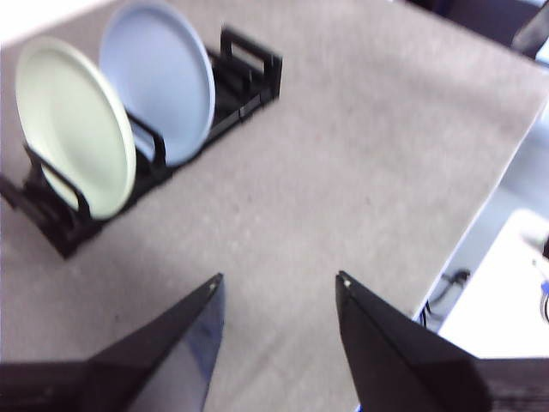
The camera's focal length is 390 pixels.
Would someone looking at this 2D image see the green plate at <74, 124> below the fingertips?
no
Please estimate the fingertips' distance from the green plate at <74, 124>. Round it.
approx. 0.43 meters
